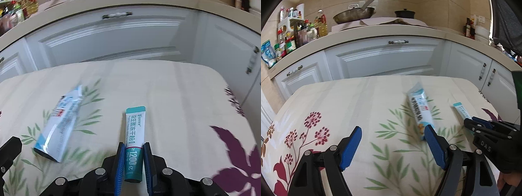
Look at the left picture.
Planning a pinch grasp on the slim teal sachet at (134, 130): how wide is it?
1.6 cm
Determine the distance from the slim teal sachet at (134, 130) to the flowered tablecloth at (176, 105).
7.5 cm
